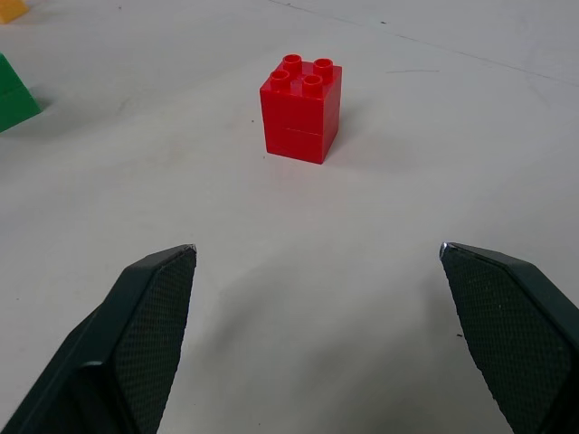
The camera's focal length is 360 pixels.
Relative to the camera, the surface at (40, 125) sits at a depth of 21.3 cm.
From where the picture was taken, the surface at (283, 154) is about 17.8 cm away.
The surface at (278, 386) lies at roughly 10.5 cm from the camera.
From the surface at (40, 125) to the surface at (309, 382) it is 21.3 cm.
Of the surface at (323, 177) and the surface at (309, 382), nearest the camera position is the surface at (309, 382).
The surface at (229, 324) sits 11.8 cm from the camera.
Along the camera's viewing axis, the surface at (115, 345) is 5.8 cm out.
